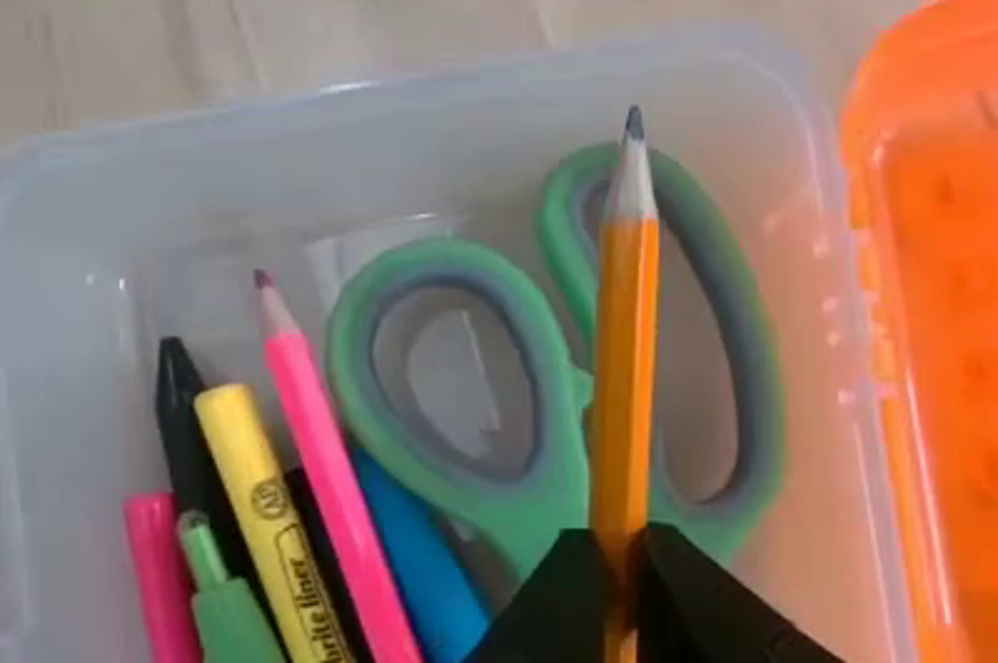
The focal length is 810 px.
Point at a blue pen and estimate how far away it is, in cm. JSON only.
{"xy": [422, 569], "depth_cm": 13.4}
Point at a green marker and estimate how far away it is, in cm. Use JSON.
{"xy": [233, 631], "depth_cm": 13.1}
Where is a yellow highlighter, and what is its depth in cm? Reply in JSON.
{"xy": [278, 549], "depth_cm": 13.1}
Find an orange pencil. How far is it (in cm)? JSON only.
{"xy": [617, 367], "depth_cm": 10.1}
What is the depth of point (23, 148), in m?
0.151
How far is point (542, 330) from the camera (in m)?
0.136
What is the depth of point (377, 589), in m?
0.130
